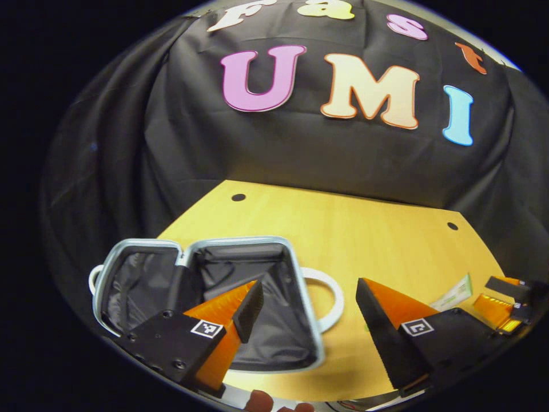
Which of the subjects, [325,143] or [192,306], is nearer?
[192,306]

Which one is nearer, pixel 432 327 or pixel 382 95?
pixel 432 327

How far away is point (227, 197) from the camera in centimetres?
69.0

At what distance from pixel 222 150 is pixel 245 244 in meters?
0.517

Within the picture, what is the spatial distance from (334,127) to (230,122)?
0.391m

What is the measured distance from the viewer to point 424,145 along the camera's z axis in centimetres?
45.6

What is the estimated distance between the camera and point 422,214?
0.546m

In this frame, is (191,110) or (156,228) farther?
(156,228)

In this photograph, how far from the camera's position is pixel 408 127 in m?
0.446

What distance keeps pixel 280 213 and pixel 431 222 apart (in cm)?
57.5

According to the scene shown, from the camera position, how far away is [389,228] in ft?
1.623

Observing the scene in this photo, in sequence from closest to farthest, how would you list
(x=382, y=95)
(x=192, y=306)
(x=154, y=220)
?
(x=192, y=306) < (x=382, y=95) < (x=154, y=220)

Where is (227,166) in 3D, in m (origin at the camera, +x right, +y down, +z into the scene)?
(-0.210, -0.191, 0.767)

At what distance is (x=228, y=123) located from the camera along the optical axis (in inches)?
24.90

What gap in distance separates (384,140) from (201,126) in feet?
2.349

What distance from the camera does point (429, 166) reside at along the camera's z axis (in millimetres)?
486

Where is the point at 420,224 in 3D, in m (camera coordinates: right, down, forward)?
(0.511, 0.075, 0.496)

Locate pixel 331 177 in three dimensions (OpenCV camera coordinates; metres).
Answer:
(0.213, -0.125, 0.654)

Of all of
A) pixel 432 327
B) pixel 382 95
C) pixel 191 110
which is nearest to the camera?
pixel 432 327

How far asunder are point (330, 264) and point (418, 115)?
2.032 feet

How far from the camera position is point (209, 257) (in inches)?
15.05

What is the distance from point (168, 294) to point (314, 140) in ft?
2.089

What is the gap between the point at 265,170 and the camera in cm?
72.6
